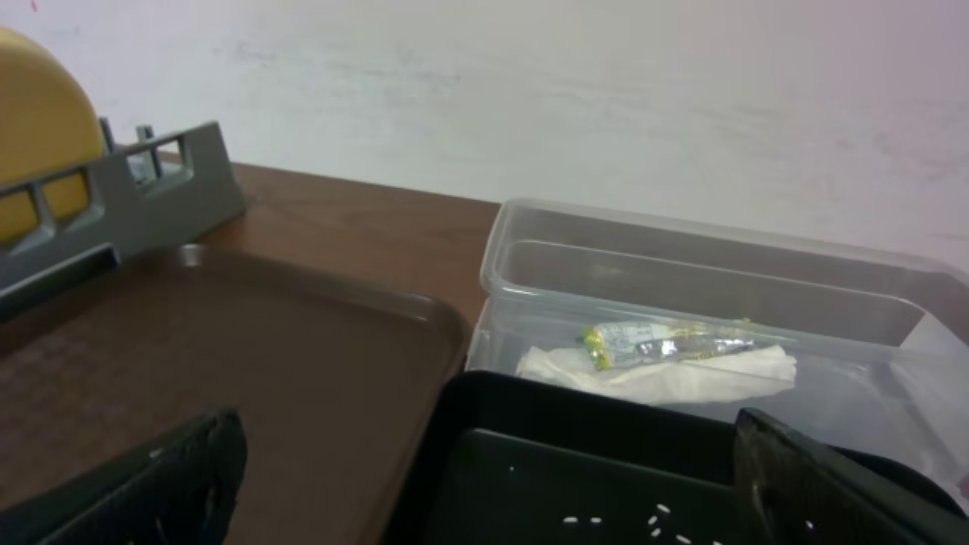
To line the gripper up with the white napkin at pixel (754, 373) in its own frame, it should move 188 millimetres right and 133 millimetres down.
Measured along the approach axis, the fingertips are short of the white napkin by 207 millimetres.
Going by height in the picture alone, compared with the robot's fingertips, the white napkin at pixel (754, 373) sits higher.
